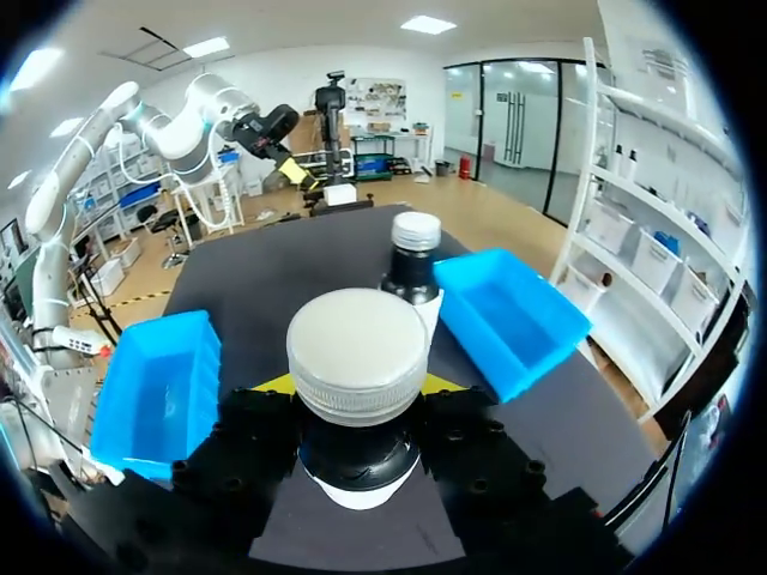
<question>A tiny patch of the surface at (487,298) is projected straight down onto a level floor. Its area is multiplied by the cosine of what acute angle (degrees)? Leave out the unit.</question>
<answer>3</answer>
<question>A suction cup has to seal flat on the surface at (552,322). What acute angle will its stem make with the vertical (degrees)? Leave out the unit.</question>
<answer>84</answer>
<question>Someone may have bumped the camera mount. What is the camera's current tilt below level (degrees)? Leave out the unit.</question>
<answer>38</answer>
